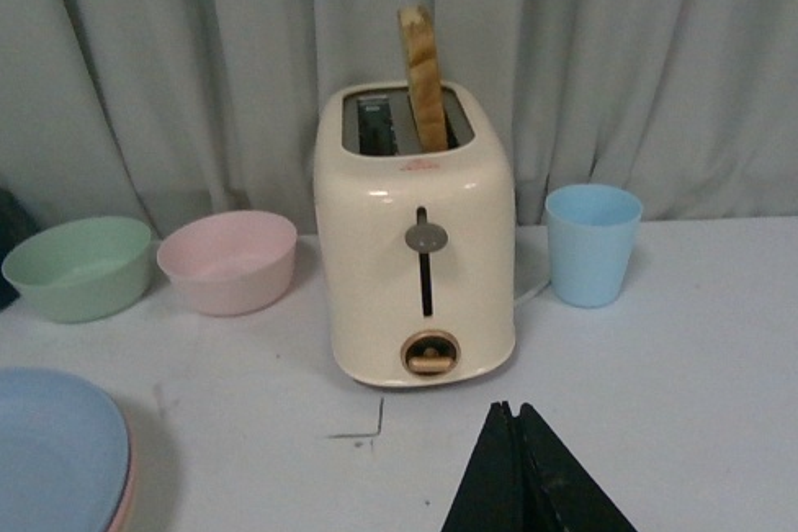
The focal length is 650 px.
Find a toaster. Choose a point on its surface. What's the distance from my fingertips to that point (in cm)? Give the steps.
Where the fingertips would meet: at (483, 416), depth: about 10.0 cm
Toaster: at (416, 221), depth: about 38.5 cm
Ahead = object depth - fingertip depth = 38.5 - 10.0 = 28.5 cm
Right of the fingertips: about -1.7 cm
Down from the fingertips: about -5.1 cm
Total distance = sqrt(ahead^2 + right^2 + down^2) = sqrt(28.5^2 + (-1.7)^2 + (-5.1)^2) = 29.0 cm
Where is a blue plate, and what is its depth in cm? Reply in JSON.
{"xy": [18, 450], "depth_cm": 41.3}
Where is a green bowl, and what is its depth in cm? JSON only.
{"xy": [95, 279], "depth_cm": 52.3}
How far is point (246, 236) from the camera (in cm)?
60.9
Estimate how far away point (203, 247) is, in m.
0.597
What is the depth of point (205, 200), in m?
0.624
